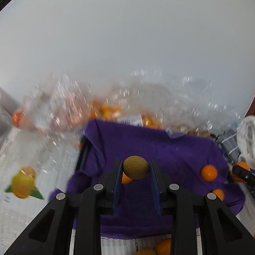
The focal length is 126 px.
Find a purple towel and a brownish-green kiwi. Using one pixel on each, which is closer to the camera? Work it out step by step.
Purple towel: pixel (158, 145), depth ≈ 28.7 cm
Brownish-green kiwi: pixel (136, 167), depth ≈ 11.6 cm
Comparison: 11.6 < 28.7
Answer: brownish-green kiwi
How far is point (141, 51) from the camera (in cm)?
27.8
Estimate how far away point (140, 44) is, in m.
0.27
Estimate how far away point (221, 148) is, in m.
0.33
